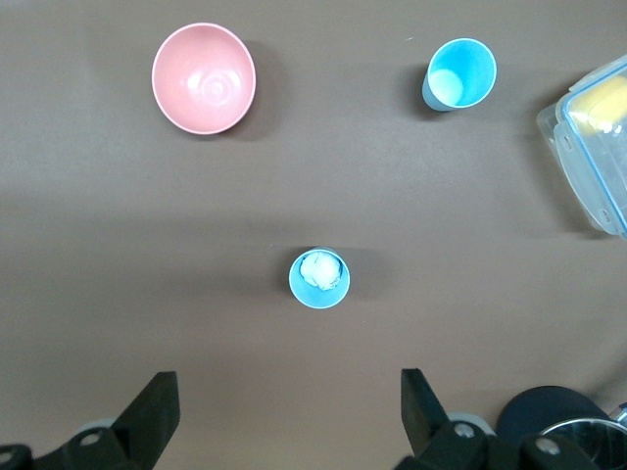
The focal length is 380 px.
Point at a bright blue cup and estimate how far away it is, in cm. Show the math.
Pixel: (458, 73)
Opposite edges: (459, 38), (459, 108)
Size in the image = 108 - 38 = 70 px
Real size ≈ 8.7 cm
Depth = focal length × real size / size in the image = 380 × 8.7 / 70 = 47.2 cm
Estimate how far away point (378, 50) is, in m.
0.50
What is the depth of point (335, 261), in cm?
52.0
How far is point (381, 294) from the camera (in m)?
0.55
